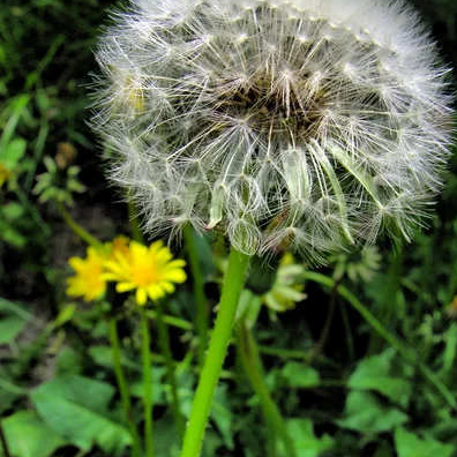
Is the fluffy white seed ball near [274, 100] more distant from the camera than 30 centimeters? No.
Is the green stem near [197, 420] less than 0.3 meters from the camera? Yes.
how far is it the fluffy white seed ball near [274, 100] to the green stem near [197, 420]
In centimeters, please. 4.5 centimeters or so.
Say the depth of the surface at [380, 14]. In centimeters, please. That's 16.8 centimeters.
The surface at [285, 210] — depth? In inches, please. Around 6.2 inches.
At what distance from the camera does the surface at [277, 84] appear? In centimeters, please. It's roughly 15.9 centimeters from the lens.
